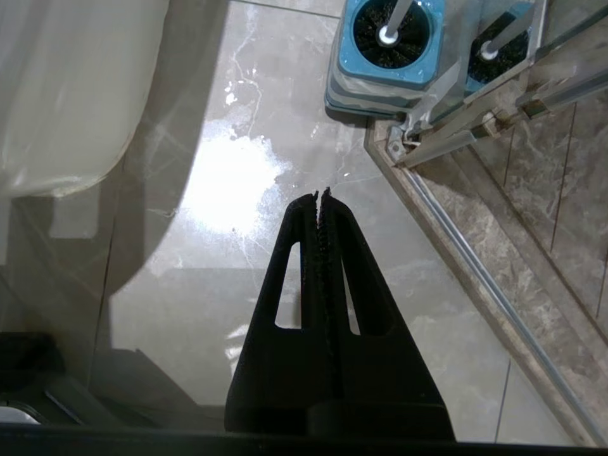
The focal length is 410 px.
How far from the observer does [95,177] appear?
0.530 meters

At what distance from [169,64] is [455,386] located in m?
0.605

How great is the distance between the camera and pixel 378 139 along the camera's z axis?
0.545 metres

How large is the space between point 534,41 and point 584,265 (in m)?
0.437

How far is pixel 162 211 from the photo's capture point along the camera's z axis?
566mm

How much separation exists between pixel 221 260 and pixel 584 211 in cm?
50.9

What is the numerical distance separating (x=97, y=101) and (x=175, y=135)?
15.5 cm

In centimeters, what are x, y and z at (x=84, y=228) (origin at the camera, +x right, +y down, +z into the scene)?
(-32.0, 0.0, 56.7)

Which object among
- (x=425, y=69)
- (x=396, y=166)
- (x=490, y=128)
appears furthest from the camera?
(x=396, y=166)

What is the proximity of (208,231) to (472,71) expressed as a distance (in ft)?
1.244

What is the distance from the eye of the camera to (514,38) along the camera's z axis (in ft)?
1.028

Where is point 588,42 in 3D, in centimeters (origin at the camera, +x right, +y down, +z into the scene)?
(14.8, -9.7, 22.2)

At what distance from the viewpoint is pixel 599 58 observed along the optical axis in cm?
21.4

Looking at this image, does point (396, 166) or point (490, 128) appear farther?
point (396, 166)

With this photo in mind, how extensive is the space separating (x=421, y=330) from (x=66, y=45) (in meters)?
0.533

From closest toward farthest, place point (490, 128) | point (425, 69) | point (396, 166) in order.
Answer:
point (490, 128), point (425, 69), point (396, 166)

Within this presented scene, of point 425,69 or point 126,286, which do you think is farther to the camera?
point 126,286

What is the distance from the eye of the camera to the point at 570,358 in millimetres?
560

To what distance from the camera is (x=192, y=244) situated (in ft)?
1.870

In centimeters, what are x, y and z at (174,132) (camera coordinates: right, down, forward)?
(-18.5, -13.5, 56.4)

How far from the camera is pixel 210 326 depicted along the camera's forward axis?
573 mm

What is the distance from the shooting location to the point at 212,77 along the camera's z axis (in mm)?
566
